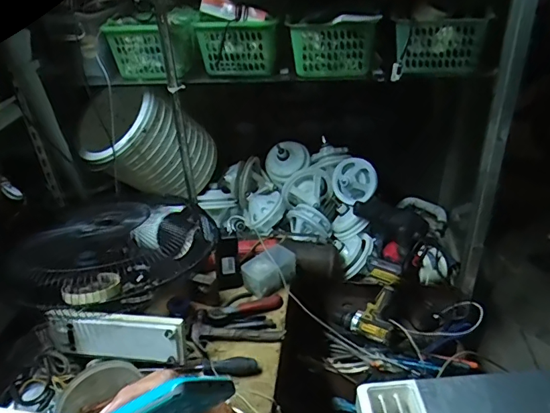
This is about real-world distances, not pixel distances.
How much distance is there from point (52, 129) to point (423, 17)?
3.130 ft

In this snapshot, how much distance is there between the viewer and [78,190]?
1.334m

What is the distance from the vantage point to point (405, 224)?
1421mm

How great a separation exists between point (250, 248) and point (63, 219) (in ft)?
1.566

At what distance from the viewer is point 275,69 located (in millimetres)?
1143

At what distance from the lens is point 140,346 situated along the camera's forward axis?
0.954 meters

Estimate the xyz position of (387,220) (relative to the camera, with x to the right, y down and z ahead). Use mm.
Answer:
(345, 42, 1439)

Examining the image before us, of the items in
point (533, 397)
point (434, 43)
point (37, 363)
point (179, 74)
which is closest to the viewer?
point (533, 397)

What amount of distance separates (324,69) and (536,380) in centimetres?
76.9

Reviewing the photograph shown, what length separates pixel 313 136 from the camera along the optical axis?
6.027 ft

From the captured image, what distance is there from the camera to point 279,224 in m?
1.503

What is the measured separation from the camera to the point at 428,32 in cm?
102.4

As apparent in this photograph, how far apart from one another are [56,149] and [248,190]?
564 mm

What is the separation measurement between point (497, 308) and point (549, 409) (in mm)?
857

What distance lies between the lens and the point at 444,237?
170.6cm

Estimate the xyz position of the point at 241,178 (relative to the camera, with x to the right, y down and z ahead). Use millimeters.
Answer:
(-107, -89, 1507)

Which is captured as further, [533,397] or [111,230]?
[111,230]

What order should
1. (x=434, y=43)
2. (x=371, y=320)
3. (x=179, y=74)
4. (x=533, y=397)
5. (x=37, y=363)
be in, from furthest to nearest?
(x=371, y=320) → (x=179, y=74) → (x=434, y=43) → (x=37, y=363) → (x=533, y=397)

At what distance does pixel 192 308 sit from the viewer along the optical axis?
3.815 ft

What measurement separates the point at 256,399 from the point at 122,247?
1.574ft

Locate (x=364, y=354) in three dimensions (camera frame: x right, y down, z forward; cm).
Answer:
(24.5, 40.6, 129.1)

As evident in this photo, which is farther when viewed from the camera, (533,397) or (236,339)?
(236,339)

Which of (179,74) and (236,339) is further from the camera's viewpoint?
(179,74)
